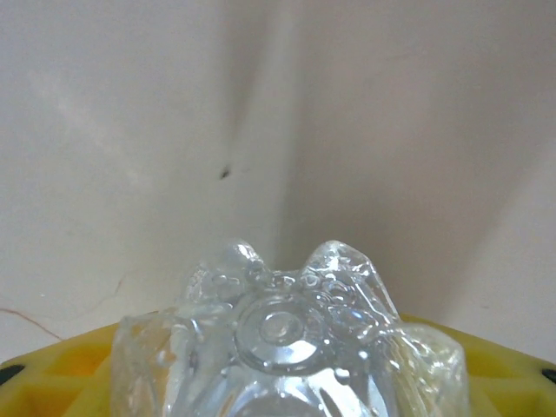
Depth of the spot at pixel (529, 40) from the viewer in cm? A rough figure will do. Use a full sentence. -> The distance between the lens and the spot at pixel (529, 40) is 9 centimetres.
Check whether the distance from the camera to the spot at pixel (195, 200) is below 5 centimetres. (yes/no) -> No
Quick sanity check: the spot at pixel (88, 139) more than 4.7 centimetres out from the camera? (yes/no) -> Yes
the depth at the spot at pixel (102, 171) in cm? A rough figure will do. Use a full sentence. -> The spot at pixel (102, 171) is at a depth of 9 centimetres.
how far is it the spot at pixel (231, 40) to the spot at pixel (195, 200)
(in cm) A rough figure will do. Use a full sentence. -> The segment joining the spot at pixel (231, 40) and the spot at pixel (195, 200) has a length of 4 centimetres.
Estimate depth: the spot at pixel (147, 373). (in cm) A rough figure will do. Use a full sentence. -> The camera is separated from the spot at pixel (147, 373) by 7 centimetres.
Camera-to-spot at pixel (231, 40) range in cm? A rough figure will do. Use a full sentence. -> Along the camera's viewing axis, the spot at pixel (231, 40) is 8 centimetres out.
